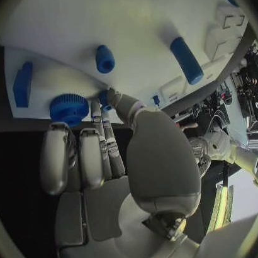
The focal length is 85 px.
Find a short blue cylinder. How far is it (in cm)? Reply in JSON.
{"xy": [105, 58], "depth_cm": 5.0}
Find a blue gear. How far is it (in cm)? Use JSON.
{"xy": [69, 107], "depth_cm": 9.7}
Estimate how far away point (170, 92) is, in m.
0.177
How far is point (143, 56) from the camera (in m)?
0.073
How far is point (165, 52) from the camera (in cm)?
7.1
